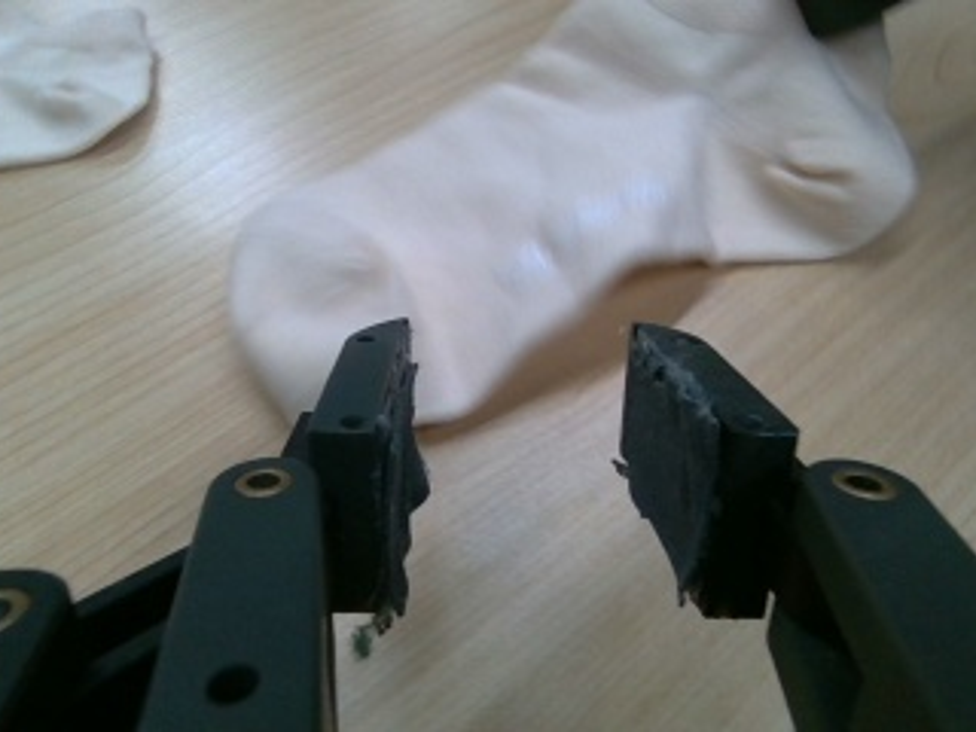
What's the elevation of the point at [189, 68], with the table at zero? It's 0.0 in up.
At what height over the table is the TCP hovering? I'd estimate 1.0 in.
